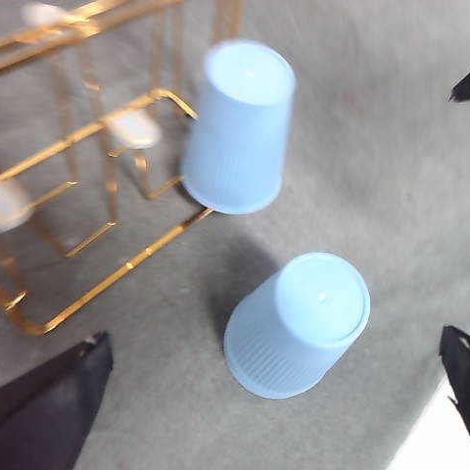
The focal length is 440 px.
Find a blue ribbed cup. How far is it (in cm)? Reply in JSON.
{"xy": [232, 165], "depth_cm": 31.9}
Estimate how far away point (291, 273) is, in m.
0.219
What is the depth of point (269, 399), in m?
0.348
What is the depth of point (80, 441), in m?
0.108
